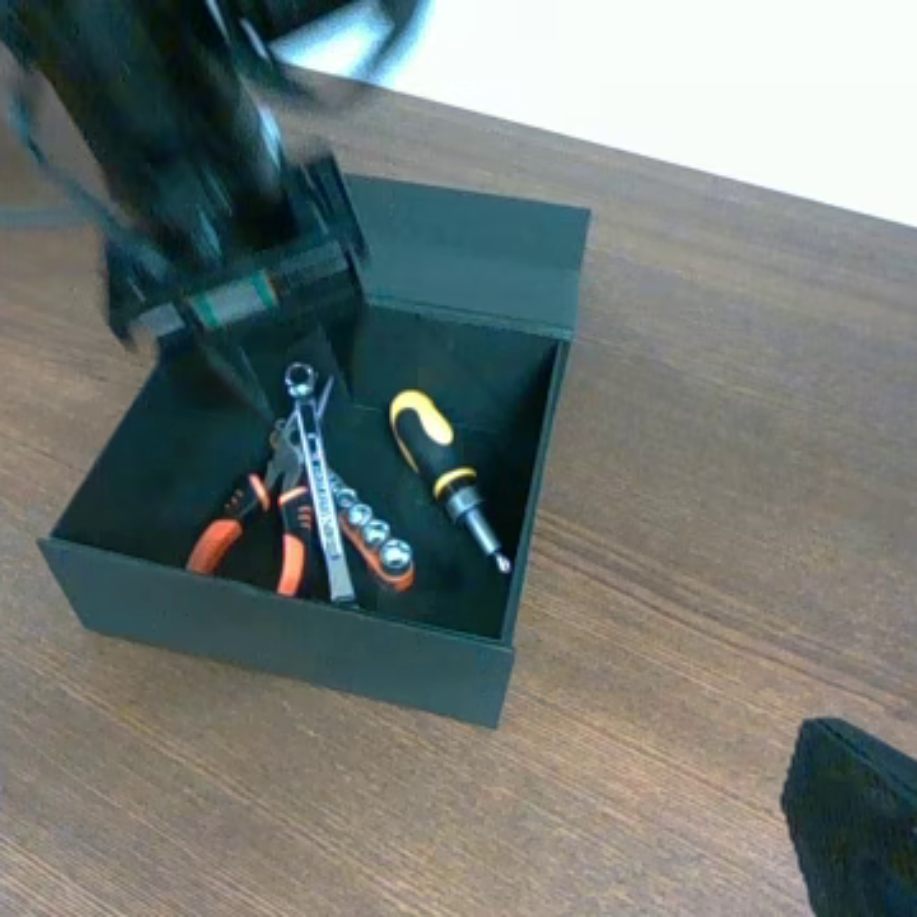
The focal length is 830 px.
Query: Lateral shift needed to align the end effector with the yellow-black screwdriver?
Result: 0.019 metres right
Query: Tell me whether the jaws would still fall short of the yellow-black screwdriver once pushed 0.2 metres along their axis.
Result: Yes
